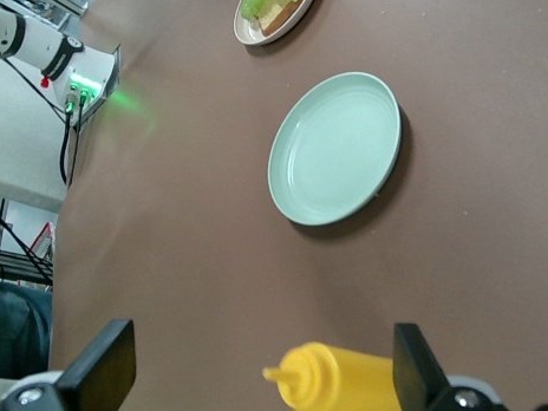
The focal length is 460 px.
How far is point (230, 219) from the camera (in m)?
0.668
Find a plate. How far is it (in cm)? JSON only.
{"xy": [336, 147], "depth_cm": 57.0}
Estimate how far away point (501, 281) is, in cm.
38.5
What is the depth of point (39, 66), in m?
1.167
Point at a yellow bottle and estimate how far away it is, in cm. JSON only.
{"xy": [327, 383], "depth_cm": 30.1}
